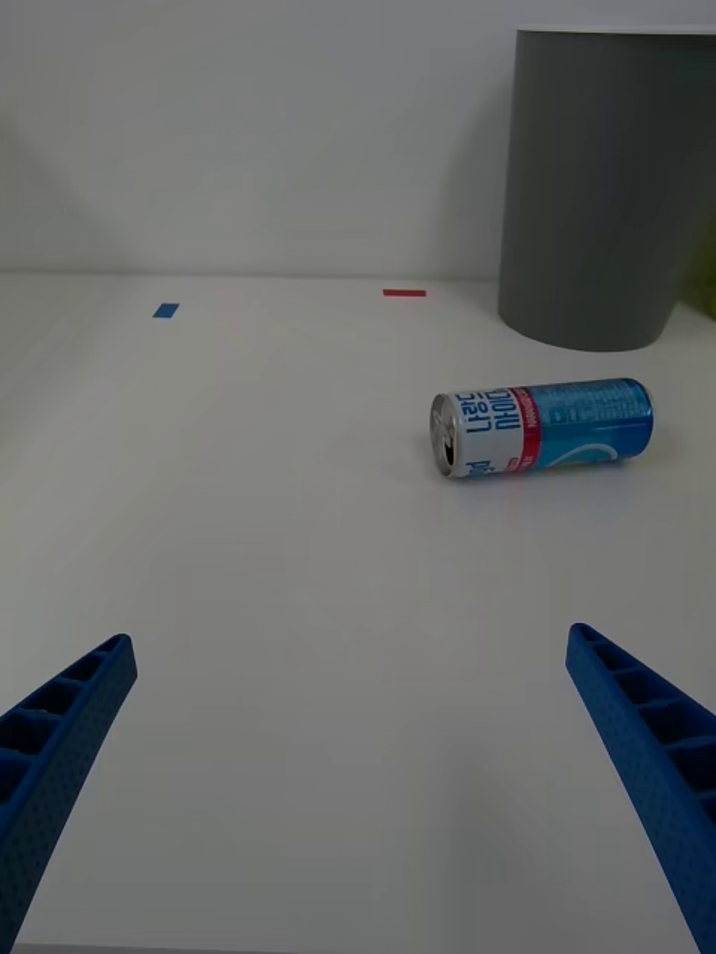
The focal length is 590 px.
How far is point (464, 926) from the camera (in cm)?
18.8
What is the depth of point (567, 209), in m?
0.453
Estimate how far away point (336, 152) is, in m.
0.578
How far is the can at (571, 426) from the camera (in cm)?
36.3
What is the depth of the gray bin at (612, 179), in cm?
42.4
